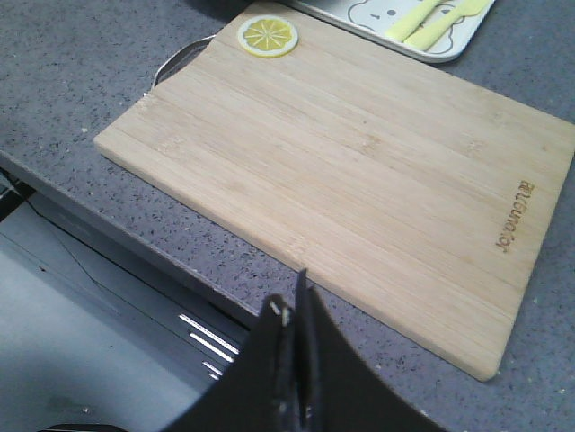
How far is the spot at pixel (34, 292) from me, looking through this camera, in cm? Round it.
114 cm
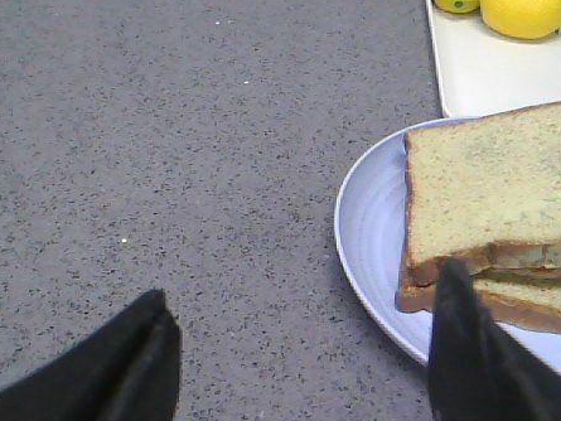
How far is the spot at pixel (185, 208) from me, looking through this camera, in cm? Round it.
41 cm
